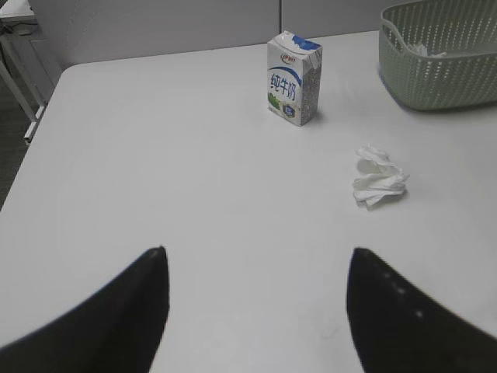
the upright blue-and-white milk carton @ [293, 78] camera depth: 46.7 cm
width across the upright blue-and-white milk carton @ [293, 78]: 6.8 cm
the pale green perforated basket @ [443, 70] distance to camera: 45.9 cm
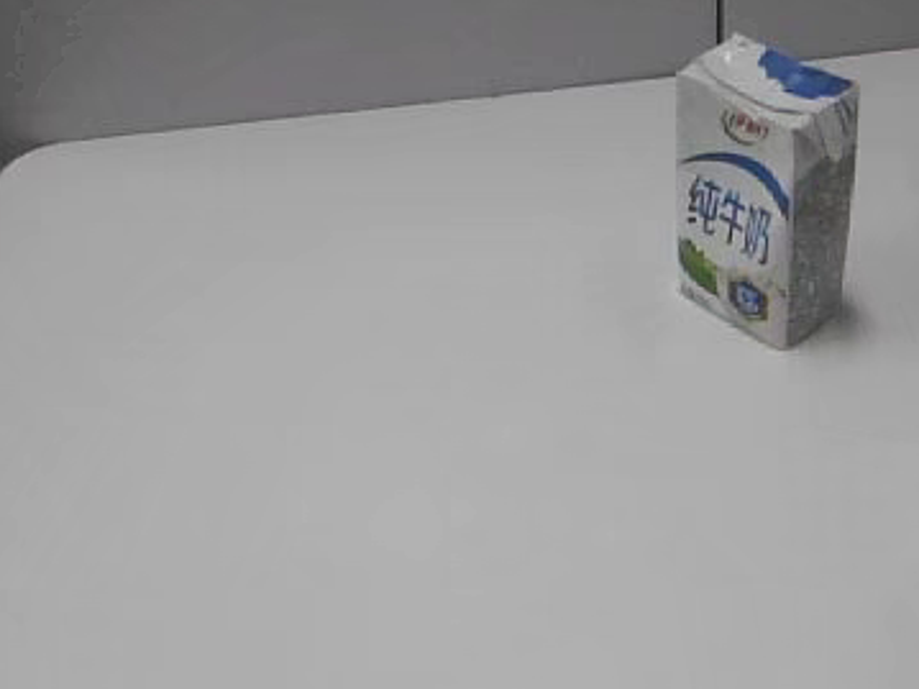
the milk carton @ [769, 193] camera depth: 46.4 cm
width across the milk carton @ [769, 193]: 6.9 cm
